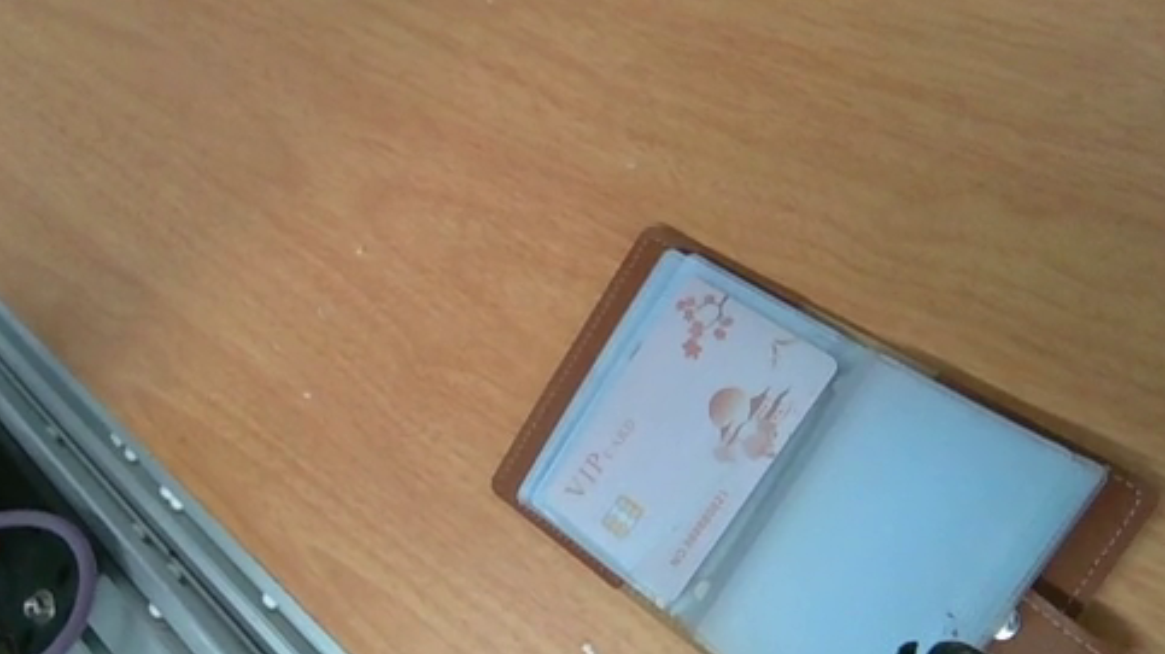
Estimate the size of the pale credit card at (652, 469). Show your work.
Actual size ≈ 8.8 cm
Endpoints: (593, 554), (759, 317)
Size in the image = √((759 - 593)² + (554 - 317)²) = 289 px
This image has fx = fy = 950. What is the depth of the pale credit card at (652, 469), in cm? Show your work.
Depth = focal length × actual size / size in the image = 950 × 8.8 / 289 = 28.9 cm
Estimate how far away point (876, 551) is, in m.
0.246
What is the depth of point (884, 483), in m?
0.250
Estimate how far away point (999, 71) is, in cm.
27.0
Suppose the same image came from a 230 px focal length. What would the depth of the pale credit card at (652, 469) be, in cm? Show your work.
Depth = focal length × actual size / size in the image = 230 × 8.8 / 289 = 7.0 cm
